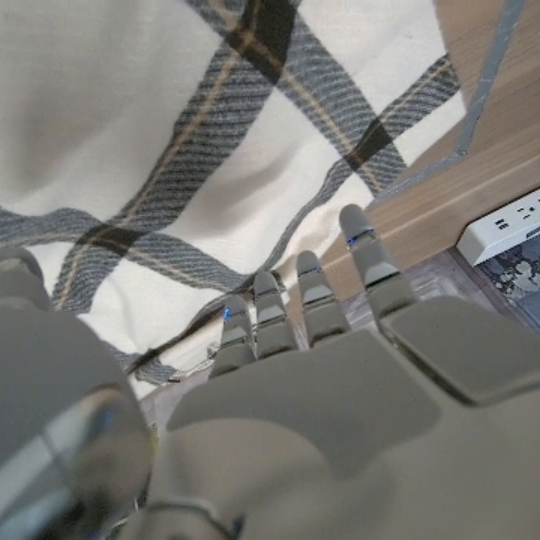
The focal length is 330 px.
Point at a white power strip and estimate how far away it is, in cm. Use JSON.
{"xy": [537, 210], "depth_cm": 49.8}
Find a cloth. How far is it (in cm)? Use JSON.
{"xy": [155, 135], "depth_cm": 18.5}
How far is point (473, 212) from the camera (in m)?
0.503
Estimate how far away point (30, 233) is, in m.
0.212
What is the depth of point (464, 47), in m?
0.248
